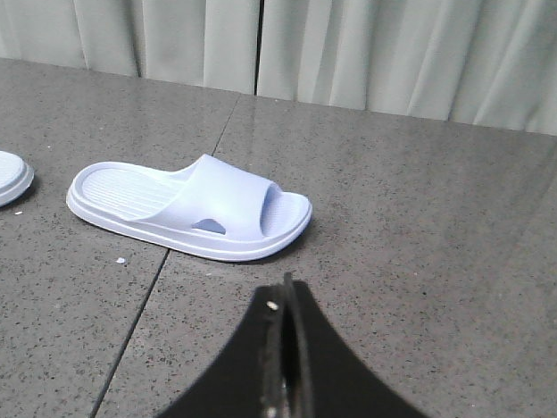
Can you tell how far the spot at [23, 171] is from the camera?

44.4 cm

Where along the depth axis is the spot at [408, 287], counting from the camera?

40.6 cm

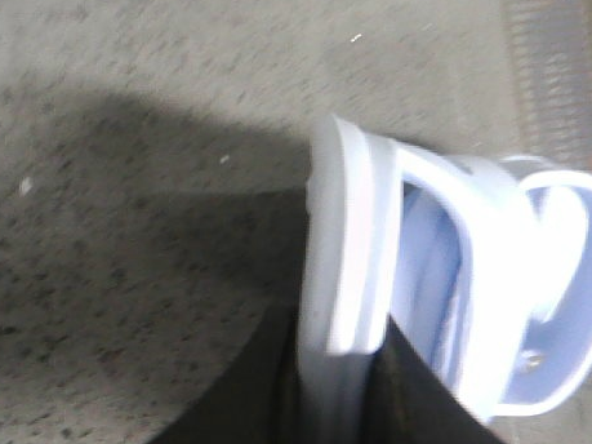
Can you tell how far the spot at [483, 147] is from the camera?

43.7 cm

Where along the depth axis is the spot at [528, 128], counting from the camera?

51.8 cm

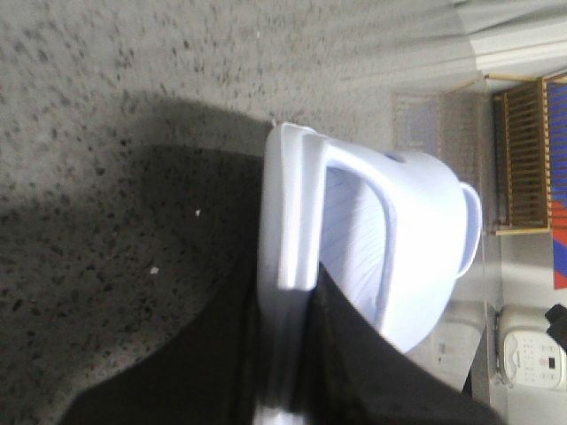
Can you tell how far the spot at [77, 62] is from the camera?

12.0 cm

Where along the depth axis is the spot at [14, 232], counting from the camera?

10.4 cm

